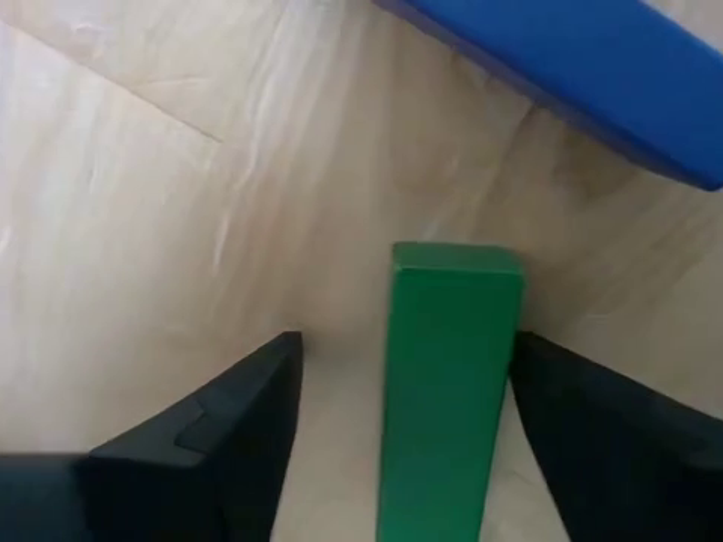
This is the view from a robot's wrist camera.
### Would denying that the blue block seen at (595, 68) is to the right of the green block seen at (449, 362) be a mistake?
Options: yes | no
yes

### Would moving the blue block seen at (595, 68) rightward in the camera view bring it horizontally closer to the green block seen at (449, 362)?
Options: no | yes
no

